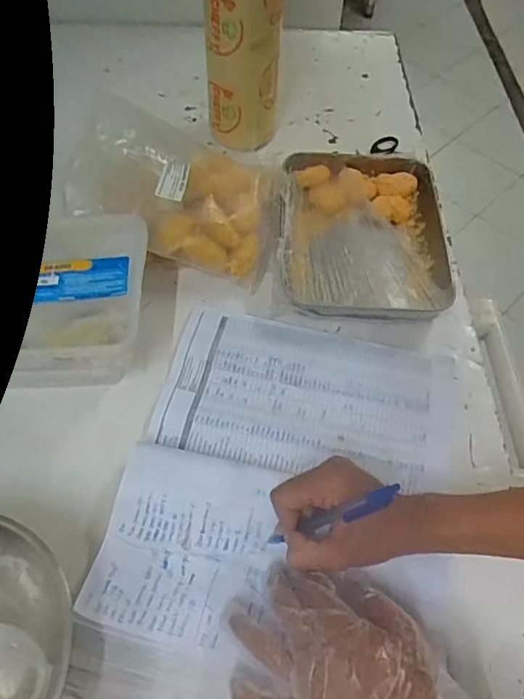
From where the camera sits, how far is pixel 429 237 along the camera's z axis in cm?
69.6

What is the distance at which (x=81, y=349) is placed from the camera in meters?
0.50

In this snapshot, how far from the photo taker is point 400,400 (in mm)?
569

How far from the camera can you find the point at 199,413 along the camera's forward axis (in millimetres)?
553

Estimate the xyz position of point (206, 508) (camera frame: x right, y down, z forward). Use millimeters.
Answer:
(-49, 141, 486)

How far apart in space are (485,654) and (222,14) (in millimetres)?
711

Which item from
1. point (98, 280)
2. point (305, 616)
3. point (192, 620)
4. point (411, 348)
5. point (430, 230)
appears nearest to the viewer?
point (305, 616)

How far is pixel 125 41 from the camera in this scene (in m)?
0.91

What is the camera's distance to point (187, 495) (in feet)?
1.60

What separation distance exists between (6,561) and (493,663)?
1.335 ft

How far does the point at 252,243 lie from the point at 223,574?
1.169 feet

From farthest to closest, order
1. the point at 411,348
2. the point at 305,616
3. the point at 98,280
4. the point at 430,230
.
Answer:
the point at 430,230, the point at 411,348, the point at 98,280, the point at 305,616

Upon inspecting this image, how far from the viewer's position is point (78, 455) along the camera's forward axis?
0.57 metres

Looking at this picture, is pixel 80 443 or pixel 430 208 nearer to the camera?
pixel 80 443

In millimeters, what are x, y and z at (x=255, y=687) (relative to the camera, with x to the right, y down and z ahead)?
(-5, 252, 408)

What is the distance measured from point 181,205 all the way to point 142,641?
0.45m

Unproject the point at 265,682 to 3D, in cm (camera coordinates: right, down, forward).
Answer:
(0.3, 25.0, 41.0)

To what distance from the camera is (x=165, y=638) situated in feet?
1.43

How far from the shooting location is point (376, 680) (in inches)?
14.01

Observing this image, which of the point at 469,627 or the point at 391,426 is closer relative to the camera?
the point at 469,627

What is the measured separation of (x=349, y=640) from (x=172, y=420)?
0.857 ft

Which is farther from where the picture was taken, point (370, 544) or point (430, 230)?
point (430, 230)

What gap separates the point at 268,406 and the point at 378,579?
191mm
